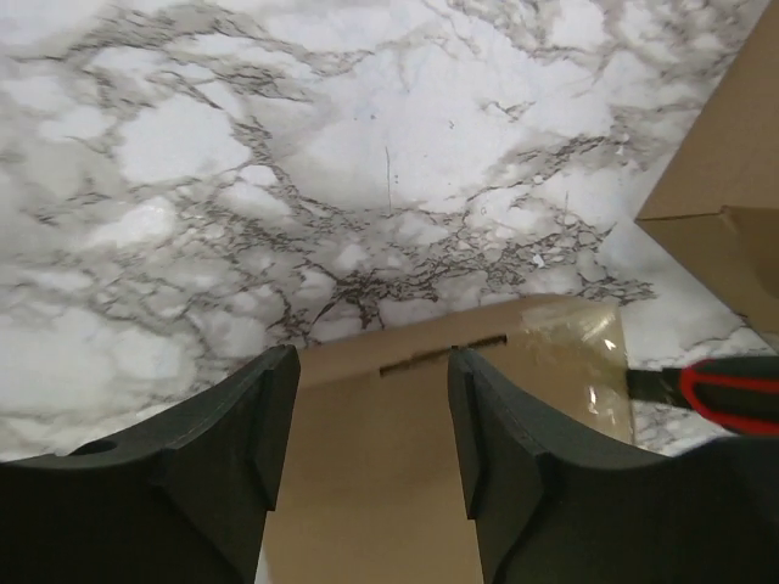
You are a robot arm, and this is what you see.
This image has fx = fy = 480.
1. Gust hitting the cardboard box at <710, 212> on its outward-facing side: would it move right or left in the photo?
Left
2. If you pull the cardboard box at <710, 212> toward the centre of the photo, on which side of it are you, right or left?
Left
